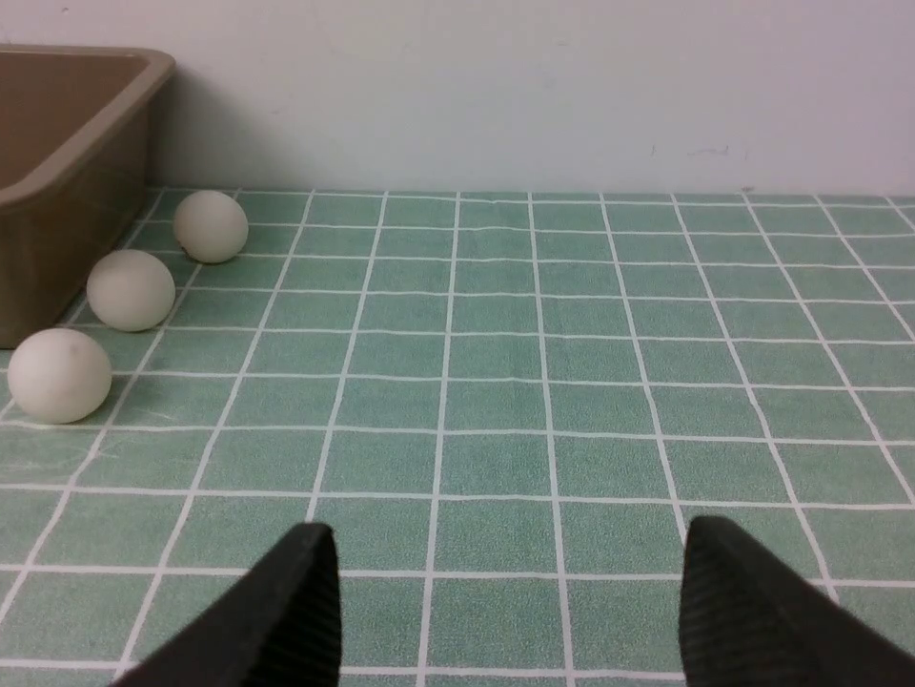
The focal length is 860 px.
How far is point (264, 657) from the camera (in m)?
0.086
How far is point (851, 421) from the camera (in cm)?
39.3
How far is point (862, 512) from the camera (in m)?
0.344
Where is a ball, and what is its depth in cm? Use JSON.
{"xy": [57, 364], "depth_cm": 35.8}
